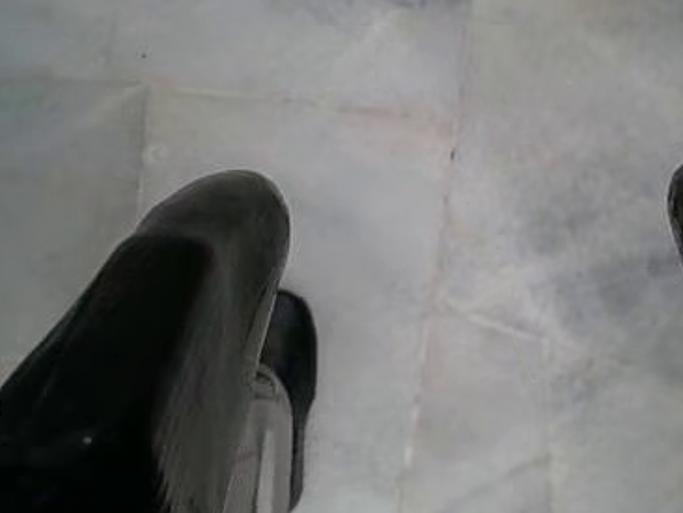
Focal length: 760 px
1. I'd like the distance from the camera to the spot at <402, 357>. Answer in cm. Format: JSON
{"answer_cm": 64.4}
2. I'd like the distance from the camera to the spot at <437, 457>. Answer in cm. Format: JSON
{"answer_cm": 64.5}
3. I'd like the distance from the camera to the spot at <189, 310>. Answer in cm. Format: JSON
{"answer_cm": 6.8}
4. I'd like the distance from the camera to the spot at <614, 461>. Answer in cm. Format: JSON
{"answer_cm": 64.6}
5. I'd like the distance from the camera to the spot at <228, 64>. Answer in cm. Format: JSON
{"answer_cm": 66.0}
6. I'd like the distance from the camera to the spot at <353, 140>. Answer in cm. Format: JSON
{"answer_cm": 66.5}
